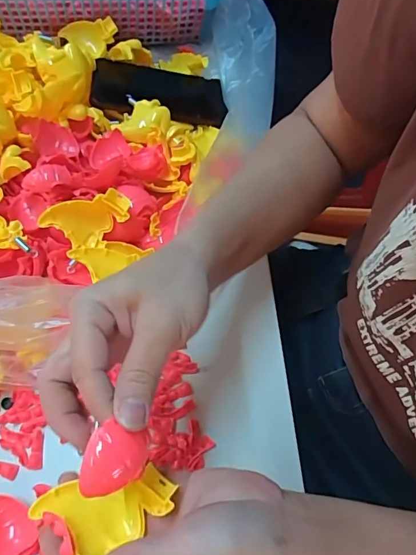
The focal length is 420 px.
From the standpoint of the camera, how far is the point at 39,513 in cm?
23.1

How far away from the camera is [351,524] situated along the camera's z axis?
0.241m

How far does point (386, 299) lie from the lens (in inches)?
11.77

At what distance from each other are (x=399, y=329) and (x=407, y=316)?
0.041ft

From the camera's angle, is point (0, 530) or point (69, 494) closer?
point (69, 494)

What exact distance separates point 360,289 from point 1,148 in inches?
13.97

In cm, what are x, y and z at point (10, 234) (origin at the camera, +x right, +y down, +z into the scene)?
(-17.8, -3.8, 37.2)

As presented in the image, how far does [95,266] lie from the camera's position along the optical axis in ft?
1.186

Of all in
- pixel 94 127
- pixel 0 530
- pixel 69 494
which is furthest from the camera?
pixel 94 127

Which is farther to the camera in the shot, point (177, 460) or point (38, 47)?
point (38, 47)

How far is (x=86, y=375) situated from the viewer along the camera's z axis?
0.698ft

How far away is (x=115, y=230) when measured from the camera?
1.301ft

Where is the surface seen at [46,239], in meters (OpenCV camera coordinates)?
(-0.151, -0.034, 0.389)

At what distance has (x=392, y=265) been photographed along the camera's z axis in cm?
28.6

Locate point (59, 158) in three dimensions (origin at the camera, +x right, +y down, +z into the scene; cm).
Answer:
(-14.5, -11.3, 40.6)

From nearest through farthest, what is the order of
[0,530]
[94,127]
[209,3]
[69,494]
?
[69,494] → [0,530] → [94,127] → [209,3]

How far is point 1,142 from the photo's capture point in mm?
410

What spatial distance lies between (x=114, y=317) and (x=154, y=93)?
0.422m

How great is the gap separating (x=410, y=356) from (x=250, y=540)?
17.2 cm

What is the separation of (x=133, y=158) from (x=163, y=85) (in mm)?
162

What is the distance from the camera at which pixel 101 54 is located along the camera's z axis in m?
0.508

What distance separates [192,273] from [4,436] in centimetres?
22.2

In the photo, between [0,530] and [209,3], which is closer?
[0,530]
